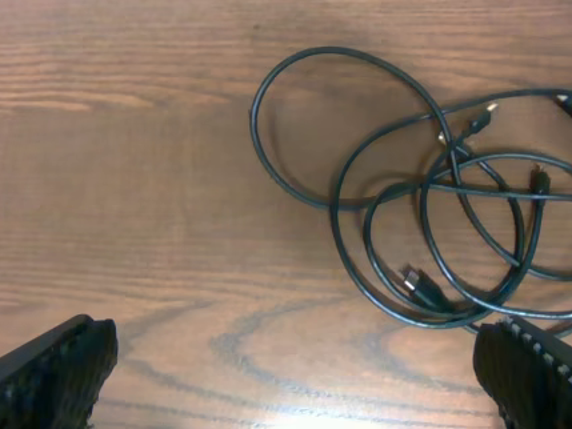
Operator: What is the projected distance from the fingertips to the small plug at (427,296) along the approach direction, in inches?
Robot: Something like 7.8 in.
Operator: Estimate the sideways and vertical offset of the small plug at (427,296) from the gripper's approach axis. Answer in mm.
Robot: Move the gripper 101 mm to the right and 154 mm down.
